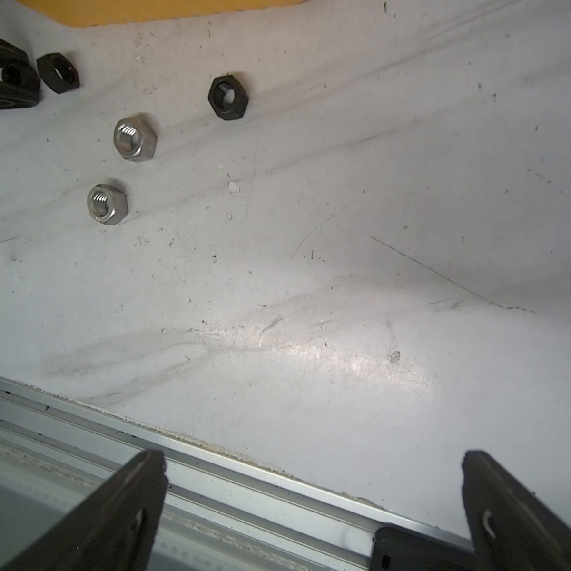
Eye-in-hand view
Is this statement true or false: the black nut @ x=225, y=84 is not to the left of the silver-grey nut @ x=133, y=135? true
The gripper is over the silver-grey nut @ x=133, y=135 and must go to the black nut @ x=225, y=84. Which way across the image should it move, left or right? right
